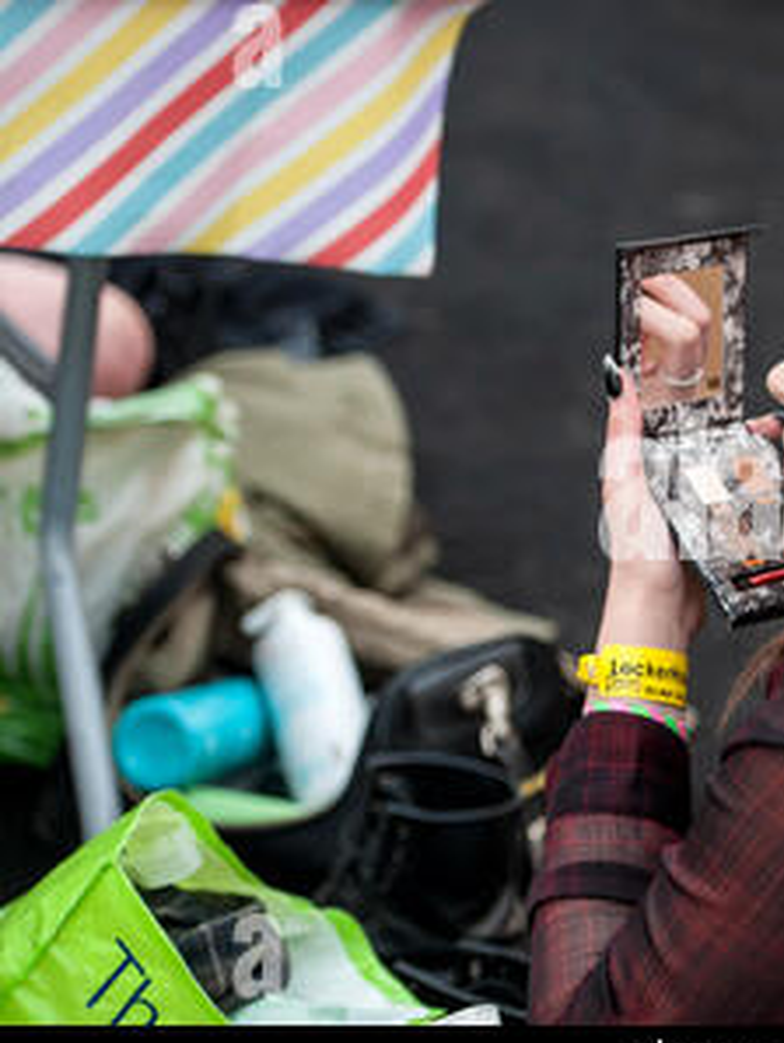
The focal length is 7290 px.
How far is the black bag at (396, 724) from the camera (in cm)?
421.6
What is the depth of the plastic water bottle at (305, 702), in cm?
426.5
